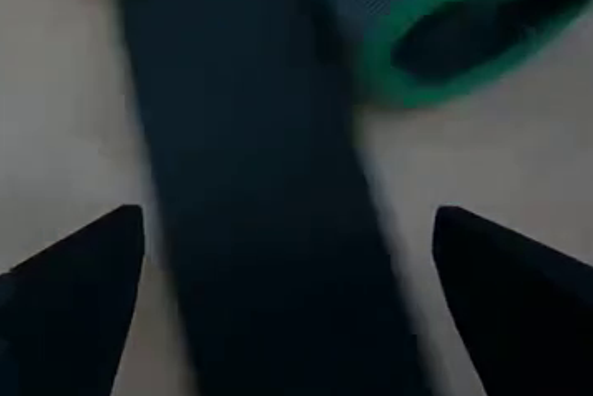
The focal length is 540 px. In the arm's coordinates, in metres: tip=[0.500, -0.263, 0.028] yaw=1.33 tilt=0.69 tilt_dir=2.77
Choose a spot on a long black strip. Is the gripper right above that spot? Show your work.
Long black strip: pixel (303, 350)
Going straight down, the gripper lands at: (274, 230)
Error right in the picture ≈ 0.005 m
Error up in the picture ≈ -0.026 m
Picture right, in the arm's axes = (cos(yaw), sin(yaw)) = (cos(1.33), sin(1.33)) = (0.238, 0.971)
Picture up, in the arm's axes = (-sin(yaw), cos(yaw)) = (-0.971, 0.238)
Move = error right · picture right + error up · picture up = 0.005 · (0.238, 0.971) + (-0.026) · (-0.971, 0.238) = (0.026, -0.001) m
Goal = tip + move = (0.500, -0.263) + (0.026, -0.001) = (0.526, -0.264) m
Length of the move = √(0.026² + (-0.001)²) = 0.026 m
Lined up (within 0.02 m)? 0.026 ≥ 0.02, so no
